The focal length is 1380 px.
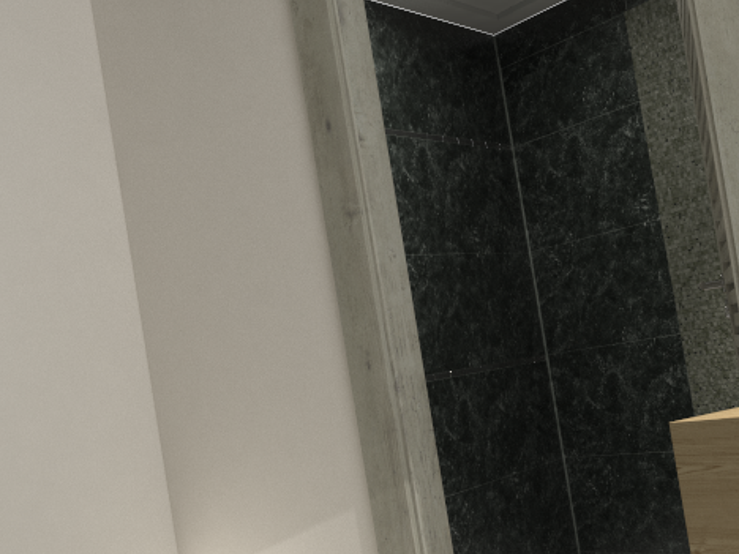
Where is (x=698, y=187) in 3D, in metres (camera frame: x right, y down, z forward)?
(1.49, -0.41, 6.15)

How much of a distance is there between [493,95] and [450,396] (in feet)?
5.82

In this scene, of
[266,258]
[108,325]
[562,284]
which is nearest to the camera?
[266,258]

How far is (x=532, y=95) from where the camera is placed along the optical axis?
7118 mm

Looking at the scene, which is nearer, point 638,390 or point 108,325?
point 108,325

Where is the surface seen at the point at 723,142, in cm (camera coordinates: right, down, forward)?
(84, -32, 320)

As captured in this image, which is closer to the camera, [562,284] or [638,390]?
[638,390]

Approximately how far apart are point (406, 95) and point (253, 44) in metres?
2.26

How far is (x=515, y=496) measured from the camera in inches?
263

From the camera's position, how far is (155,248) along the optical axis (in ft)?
15.2

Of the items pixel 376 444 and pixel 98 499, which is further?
pixel 98 499

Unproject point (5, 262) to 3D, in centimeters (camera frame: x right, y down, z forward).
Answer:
(-108, -4, 427)

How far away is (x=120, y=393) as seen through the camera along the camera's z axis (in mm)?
4567

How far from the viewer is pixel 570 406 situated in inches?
279

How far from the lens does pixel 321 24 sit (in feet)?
13.3

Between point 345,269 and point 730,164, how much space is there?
1279 mm

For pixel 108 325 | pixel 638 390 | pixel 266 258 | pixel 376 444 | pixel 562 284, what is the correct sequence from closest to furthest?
pixel 376 444
pixel 266 258
pixel 108 325
pixel 638 390
pixel 562 284

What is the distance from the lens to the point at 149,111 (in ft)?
15.2

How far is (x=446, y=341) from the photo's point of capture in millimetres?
6374

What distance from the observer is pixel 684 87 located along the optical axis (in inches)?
243

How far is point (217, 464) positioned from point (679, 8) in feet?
6.75

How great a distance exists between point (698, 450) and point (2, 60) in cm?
296

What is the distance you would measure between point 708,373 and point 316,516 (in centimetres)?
265
